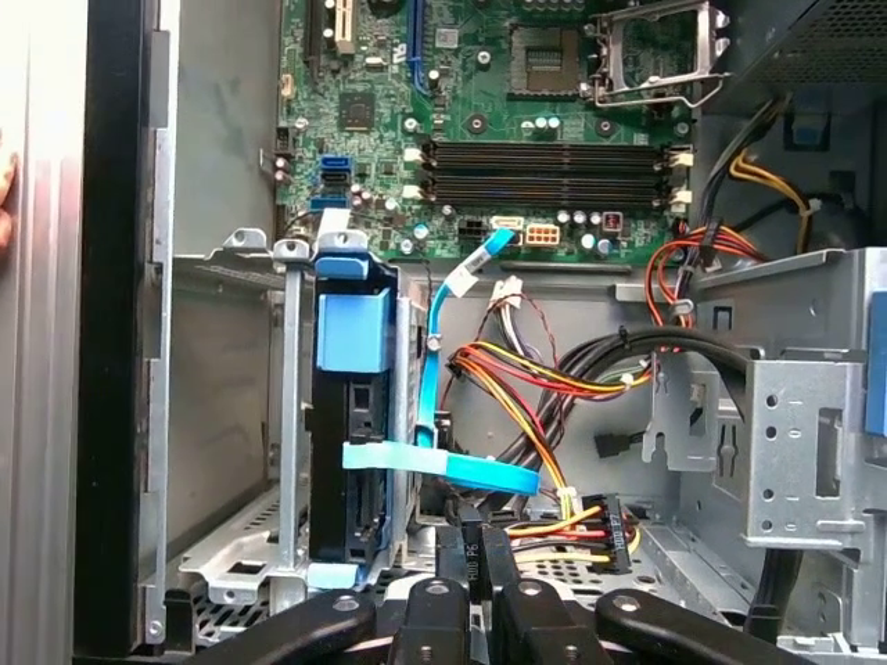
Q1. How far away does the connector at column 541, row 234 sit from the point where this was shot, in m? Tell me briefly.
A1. 0.31 m or so.

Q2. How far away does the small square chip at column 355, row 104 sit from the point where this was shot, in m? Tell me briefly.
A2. 0.33 m or so.

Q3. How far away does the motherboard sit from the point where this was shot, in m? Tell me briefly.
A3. 0.32 m or so.

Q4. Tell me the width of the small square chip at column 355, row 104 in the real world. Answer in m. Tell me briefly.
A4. Just about 0.02 m.

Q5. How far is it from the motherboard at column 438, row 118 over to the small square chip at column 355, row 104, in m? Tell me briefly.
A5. Straight line: 0.05 m.

